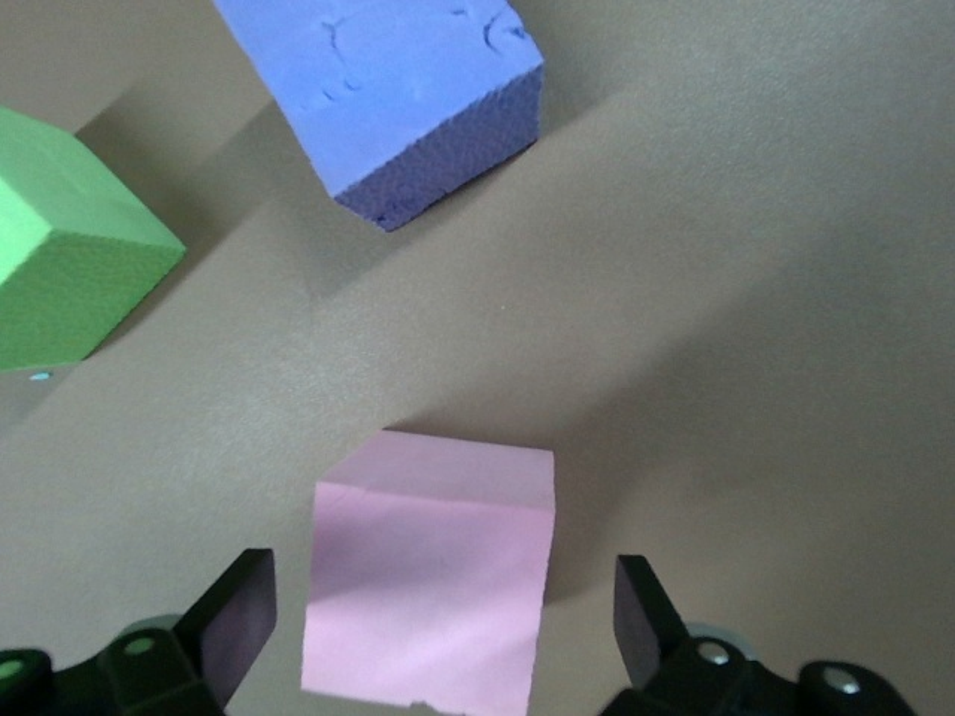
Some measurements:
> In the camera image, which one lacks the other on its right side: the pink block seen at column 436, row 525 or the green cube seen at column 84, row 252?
the pink block
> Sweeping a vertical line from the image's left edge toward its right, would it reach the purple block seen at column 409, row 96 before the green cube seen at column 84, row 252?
no
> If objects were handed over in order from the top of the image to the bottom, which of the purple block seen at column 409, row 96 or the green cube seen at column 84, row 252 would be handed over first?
the purple block
